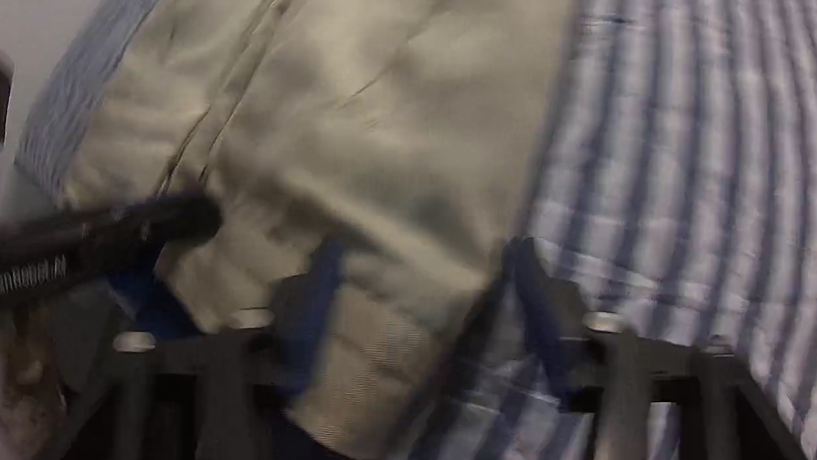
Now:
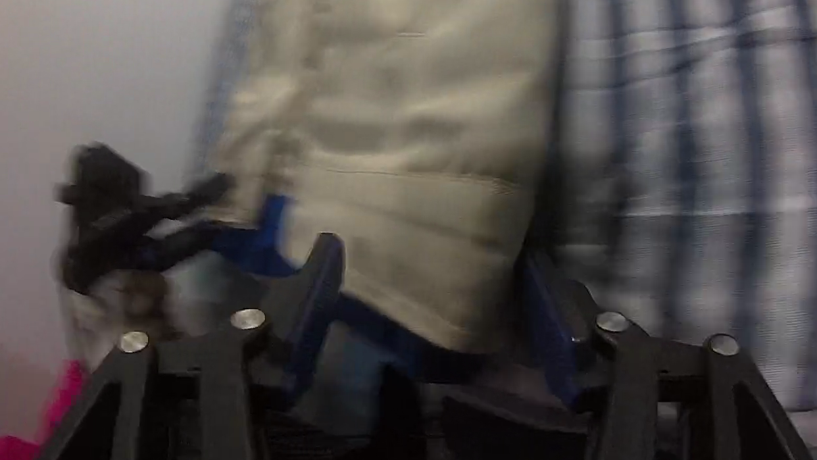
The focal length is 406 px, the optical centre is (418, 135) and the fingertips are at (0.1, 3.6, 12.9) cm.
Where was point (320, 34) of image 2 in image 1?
[256, 56]
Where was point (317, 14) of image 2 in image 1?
[261, 32]
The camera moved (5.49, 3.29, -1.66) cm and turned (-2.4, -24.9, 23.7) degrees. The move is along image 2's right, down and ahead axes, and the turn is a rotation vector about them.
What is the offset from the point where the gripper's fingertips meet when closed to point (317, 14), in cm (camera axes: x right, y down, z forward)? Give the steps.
Same point in image 1: (261, 32)
Lens distortion: too large to triangulate
Depth ≈ 26.5 cm
Right of the camera ≈ -6.9 cm
Down from the camera ≈ -8.4 cm
From the fingertips = (right, down, depth) − fingertips = (-6.9, -8.4, 26.5) − (0.1, 3.6, 12.9) = (-7.0, -12.0, 13.6) cm
Between the fingers? no
